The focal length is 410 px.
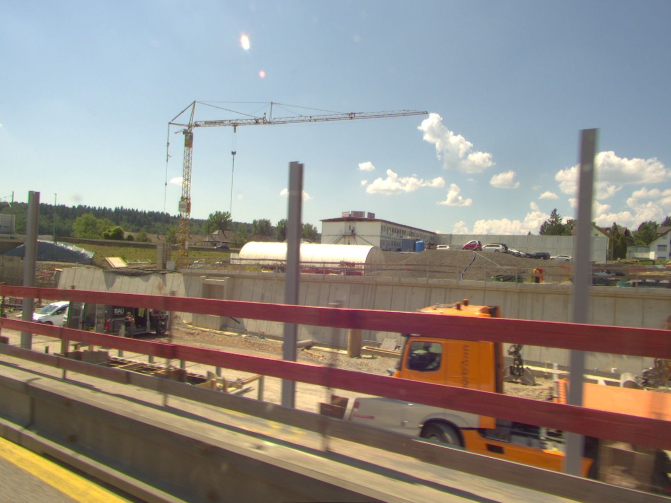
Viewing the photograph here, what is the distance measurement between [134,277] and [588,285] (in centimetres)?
4454

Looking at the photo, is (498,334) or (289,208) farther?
(498,334)

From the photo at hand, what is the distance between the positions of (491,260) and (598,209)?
52523 mm

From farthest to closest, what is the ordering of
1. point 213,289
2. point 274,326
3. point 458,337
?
point 213,289 > point 274,326 > point 458,337

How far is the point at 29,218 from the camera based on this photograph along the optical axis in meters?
12.9

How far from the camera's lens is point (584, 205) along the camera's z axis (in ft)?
19.8

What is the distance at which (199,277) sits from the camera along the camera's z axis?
38783 mm

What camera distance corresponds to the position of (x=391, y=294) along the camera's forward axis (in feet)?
99.8

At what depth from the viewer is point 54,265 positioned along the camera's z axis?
68036mm

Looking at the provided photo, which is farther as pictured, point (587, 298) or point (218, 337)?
point (218, 337)

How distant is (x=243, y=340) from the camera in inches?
1157

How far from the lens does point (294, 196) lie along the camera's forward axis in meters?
8.34

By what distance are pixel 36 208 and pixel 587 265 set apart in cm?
1502

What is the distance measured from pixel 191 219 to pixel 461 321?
58.7 m

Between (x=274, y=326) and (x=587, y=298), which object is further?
(x=274, y=326)

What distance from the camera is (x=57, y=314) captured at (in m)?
27.9

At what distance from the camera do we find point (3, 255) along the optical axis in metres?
59.3

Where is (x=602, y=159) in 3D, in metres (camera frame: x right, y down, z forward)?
(3.80, -1.25, 5.94)

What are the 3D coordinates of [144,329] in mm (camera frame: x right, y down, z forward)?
(-12409, 4843, 26444)

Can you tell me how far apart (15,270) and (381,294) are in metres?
55.0

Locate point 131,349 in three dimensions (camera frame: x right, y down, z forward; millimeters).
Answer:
(-11024, 5110, 22058)

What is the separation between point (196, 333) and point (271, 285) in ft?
23.0

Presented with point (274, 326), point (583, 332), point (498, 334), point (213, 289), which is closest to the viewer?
point (583, 332)
